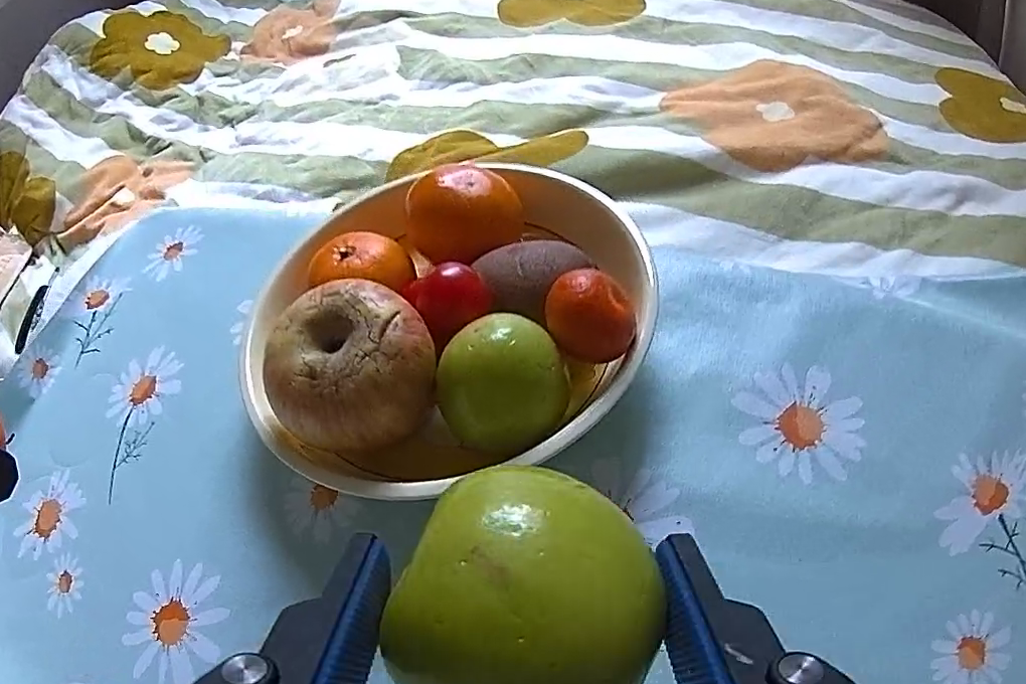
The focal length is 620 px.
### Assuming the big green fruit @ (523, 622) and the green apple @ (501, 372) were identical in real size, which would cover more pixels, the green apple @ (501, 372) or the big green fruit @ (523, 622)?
the big green fruit

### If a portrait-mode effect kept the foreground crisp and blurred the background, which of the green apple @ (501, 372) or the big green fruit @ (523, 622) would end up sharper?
the big green fruit

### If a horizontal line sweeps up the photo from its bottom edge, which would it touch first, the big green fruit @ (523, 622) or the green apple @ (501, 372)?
the big green fruit

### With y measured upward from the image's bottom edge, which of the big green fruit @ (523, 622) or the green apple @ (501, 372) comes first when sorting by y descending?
the green apple

